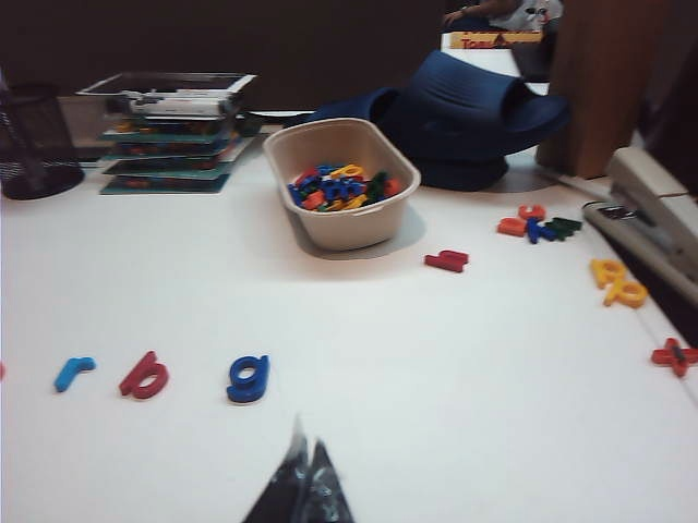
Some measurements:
What's the camera's distance to the surface at x=493, y=429?
It's about 10.3 inches away.
Quick one: depth of the stapler located at x=652, y=221?
It's 15.4 inches away.
Find the depth of the surface at x=25, y=78.
That's 26.5 inches.
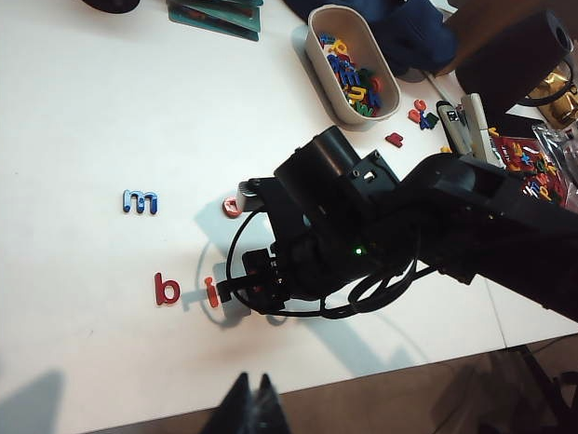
What's the camera's distance to the surface at x=468, y=158?
It's about 10.6 inches away.
Quick one: depth of the surface at x=27, y=318?
It's 14.4 inches away.
Find the depth of the white tub located at x=316, y=54.
That's 24.3 inches.
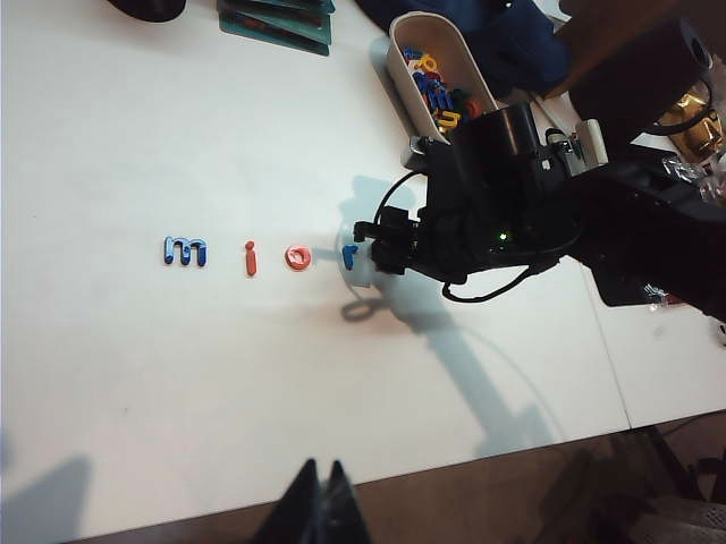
What's the camera's distance to the white oblong tub located at x=437, y=67?
It's about 27.0 inches away.
Quick one: depth of the surface at x=89, y=43?
It's 18.7 inches away.
Find the depth of the surface at x=614, y=297.
That's 28.2 inches.
